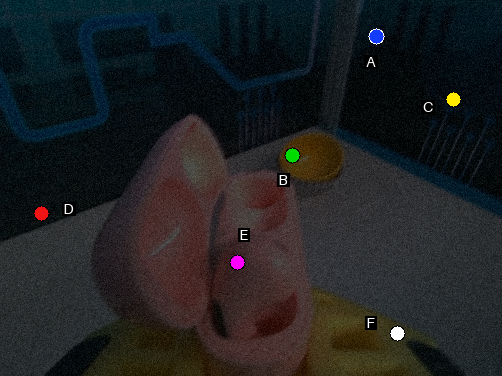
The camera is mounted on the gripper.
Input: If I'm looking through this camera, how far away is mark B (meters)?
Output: Mark B sits about 0.594m away.
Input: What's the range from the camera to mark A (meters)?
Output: About 0.685m.
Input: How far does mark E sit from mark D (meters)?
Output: approx 0.571m
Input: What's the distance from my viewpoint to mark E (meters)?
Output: 0.055m from the camera.
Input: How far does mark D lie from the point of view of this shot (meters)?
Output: Estimated at 0.514m.
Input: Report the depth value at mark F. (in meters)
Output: 0.061m.
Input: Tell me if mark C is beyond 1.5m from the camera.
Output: no
